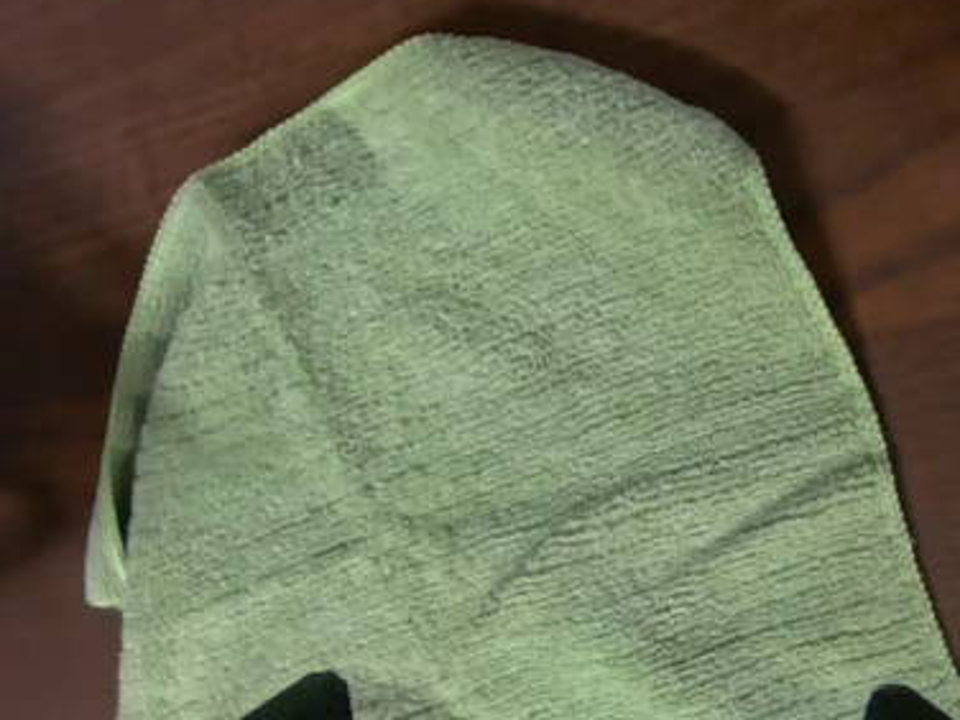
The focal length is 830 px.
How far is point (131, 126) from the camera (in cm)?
25.6
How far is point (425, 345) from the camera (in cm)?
24.5
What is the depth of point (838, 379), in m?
0.213
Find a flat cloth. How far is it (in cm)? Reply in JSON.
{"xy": [511, 445], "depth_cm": 24.3}
